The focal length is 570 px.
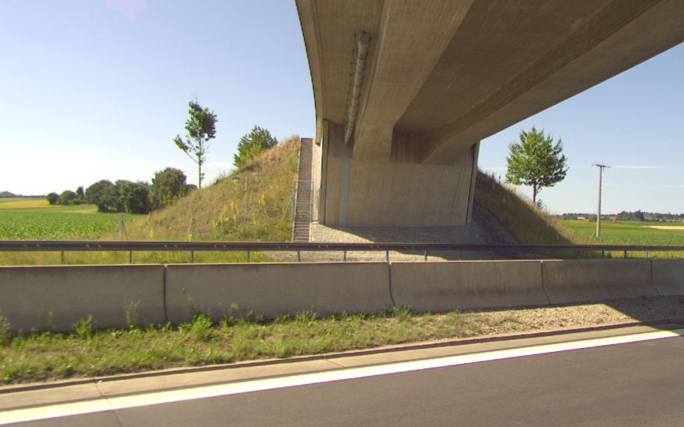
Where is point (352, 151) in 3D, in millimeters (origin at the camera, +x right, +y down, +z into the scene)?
(563, -3188, 30749)

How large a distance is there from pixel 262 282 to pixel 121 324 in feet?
6.39

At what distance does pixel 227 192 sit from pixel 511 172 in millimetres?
23094

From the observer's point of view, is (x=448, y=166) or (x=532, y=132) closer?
(x=448, y=166)

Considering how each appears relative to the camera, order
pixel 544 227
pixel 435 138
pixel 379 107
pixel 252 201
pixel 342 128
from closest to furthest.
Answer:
pixel 379 107
pixel 342 128
pixel 435 138
pixel 252 201
pixel 544 227

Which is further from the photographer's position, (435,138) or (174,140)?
(174,140)

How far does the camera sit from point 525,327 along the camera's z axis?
8.66 m

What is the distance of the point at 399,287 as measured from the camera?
9114 millimetres

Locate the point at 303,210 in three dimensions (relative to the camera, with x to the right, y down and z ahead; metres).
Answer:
(-2.14, -0.15, 31.89)

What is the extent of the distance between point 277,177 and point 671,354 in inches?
1141

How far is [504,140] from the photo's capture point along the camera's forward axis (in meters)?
44.5

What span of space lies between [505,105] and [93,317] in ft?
57.6

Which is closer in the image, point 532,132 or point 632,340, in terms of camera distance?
point 632,340

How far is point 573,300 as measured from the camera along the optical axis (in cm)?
1083

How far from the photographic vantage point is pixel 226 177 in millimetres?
35574

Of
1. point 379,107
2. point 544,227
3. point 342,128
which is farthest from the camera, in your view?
point 544,227

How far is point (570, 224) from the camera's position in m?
43.0

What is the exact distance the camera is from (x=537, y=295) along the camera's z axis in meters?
10.6

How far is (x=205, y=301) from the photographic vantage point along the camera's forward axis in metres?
7.53

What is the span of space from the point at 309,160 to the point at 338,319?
96.0 ft

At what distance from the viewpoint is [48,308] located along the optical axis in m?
6.56

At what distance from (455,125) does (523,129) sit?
59.5 feet

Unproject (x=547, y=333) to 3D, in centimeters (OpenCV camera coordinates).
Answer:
(301, 169, 831)
